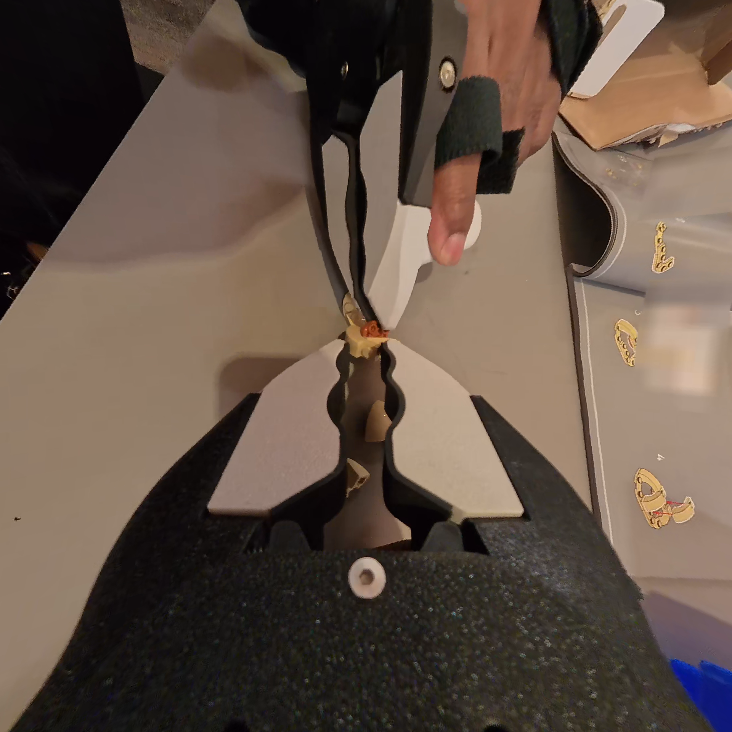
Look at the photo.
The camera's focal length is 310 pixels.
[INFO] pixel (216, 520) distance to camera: 62 millimetres
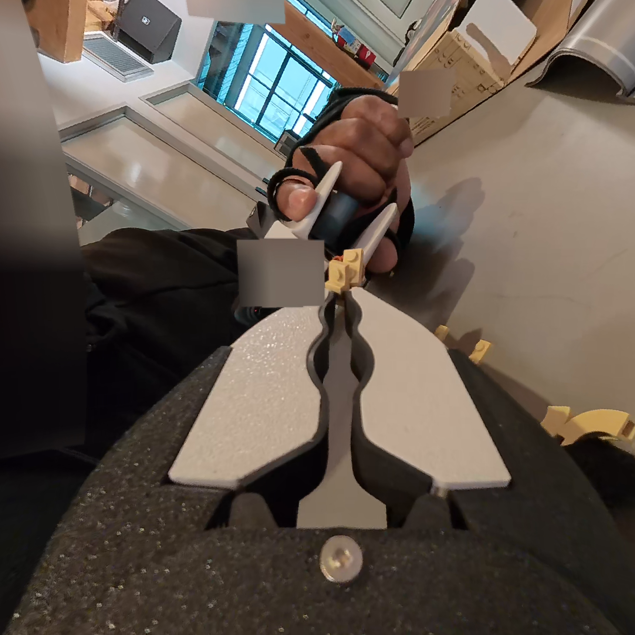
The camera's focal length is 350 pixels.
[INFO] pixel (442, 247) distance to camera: 274 millimetres
